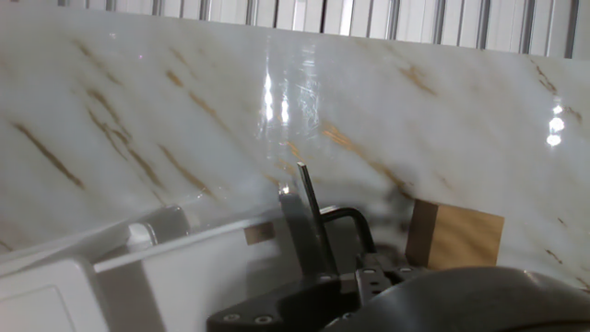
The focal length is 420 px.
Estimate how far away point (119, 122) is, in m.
0.406
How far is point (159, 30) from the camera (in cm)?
40.4
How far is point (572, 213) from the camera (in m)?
0.424
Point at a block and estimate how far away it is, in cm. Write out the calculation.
Pixel: (455, 233)
Edges: (408, 231), (498, 248)
Apparent size = √((498 − 408)² + (248 − 231)²) = 92 px
True size ≈ 8.2 cm
Depth = focal length × true size / apparent size = 420 × 8.2 / 92 = 37.4 cm
